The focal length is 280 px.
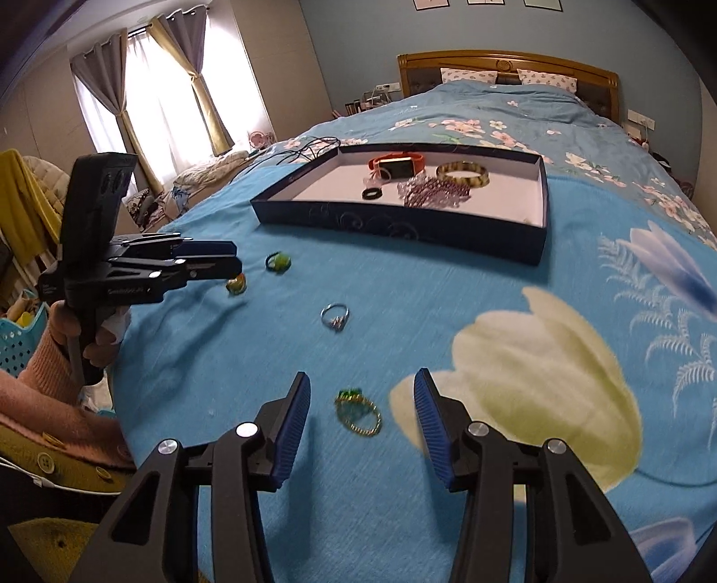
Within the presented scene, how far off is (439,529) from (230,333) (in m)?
0.180

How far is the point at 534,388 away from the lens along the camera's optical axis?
0.112 meters

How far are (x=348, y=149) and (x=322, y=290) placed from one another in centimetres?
29.1

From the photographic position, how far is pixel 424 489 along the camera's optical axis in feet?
0.315

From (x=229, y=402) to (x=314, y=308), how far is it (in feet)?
0.276

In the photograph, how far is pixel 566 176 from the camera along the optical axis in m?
0.236

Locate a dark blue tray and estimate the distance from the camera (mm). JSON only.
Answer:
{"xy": [403, 233], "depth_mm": 211}

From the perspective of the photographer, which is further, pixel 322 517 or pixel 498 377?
pixel 498 377

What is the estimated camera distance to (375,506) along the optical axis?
3.74 inches

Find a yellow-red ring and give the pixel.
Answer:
[236,283]

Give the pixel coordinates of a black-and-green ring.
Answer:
(278,260)

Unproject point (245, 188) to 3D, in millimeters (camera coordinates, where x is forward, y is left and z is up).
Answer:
(439, 210, 224)

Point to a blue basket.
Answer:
(19,337)

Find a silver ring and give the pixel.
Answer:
[335,318]

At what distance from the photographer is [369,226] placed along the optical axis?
22.4 cm

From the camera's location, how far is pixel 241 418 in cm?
13.8

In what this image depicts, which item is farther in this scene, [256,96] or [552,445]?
[256,96]

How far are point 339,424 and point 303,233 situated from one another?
0.194m

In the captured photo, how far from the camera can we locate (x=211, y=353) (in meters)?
0.177

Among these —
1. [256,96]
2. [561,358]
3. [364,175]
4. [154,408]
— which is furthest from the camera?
[256,96]

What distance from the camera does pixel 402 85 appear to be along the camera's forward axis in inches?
69.92

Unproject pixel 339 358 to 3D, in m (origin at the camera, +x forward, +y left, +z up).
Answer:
(0.153, 0.011, -0.027)

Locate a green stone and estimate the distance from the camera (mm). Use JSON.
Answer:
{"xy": [358, 411], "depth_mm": 129}
